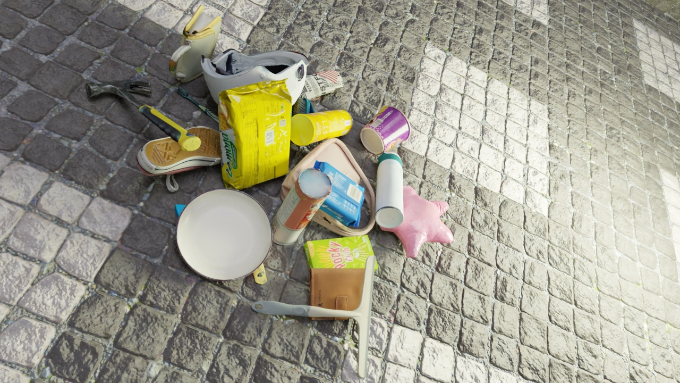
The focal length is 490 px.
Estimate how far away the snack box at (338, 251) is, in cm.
109.0
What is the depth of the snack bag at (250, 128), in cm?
104.9
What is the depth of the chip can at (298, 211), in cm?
99.7
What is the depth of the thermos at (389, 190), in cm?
119.7
